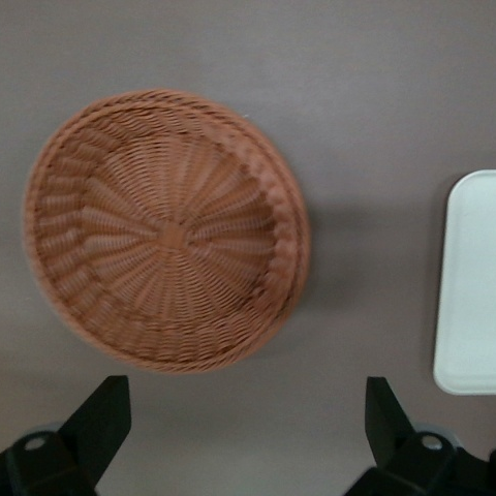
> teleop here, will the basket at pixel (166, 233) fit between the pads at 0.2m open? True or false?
false
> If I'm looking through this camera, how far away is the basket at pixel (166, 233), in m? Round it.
about 0.45m
